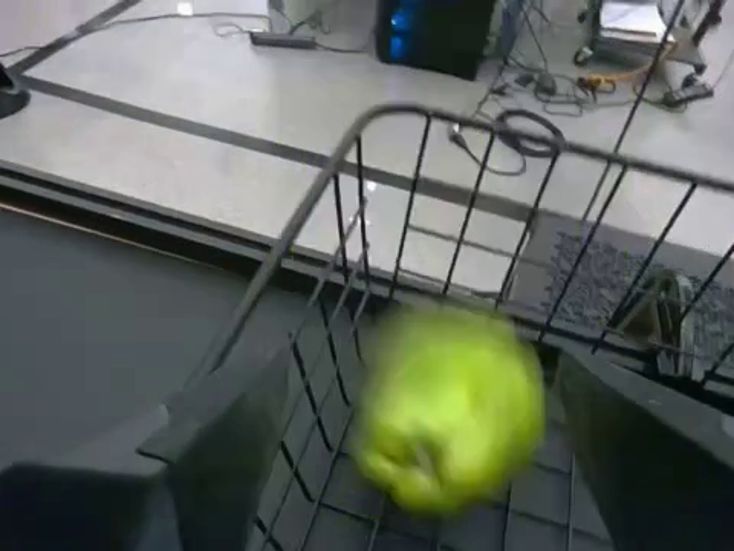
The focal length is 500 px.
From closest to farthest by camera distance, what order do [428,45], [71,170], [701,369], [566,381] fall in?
1. [566,381]
2. [701,369]
3. [71,170]
4. [428,45]

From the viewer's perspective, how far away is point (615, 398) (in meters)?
0.08

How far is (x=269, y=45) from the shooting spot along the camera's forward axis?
7.342 feet

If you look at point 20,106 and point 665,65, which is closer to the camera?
point 20,106

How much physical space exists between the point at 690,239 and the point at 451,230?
2.763 ft

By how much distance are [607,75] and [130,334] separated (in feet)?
8.57

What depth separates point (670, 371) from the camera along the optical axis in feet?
0.86

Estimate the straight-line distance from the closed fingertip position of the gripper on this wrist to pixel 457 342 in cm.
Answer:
11.4

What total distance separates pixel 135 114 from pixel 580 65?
2.02m

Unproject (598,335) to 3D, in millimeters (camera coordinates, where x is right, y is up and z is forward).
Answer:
(132, -34, 278)

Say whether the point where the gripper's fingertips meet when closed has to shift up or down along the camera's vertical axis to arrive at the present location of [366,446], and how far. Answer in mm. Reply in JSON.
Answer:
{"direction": "down", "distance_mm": 51}

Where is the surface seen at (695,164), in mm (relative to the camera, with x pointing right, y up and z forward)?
(1332, 450, 1961)

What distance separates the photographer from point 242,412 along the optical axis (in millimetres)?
79

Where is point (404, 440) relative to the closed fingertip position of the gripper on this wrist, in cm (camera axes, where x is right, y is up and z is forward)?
(0.1, -4.6, 8.6)

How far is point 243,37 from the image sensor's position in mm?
2263

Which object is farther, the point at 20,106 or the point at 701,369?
the point at 20,106

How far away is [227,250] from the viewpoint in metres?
0.30

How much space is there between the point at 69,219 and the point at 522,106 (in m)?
2.10

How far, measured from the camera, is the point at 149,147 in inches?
66.31

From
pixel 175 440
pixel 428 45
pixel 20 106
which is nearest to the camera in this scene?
pixel 175 440

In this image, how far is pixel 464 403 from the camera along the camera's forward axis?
0.20m

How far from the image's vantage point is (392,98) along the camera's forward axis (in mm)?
2058

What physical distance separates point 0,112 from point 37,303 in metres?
1.84

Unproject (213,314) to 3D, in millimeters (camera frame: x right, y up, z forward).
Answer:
(-87, -22, 286)

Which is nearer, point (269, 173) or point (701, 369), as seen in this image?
point (701, 369)

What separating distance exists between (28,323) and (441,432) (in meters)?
0.23

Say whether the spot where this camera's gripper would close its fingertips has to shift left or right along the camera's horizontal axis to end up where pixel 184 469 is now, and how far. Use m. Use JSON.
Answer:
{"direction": "left", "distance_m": 0.036}
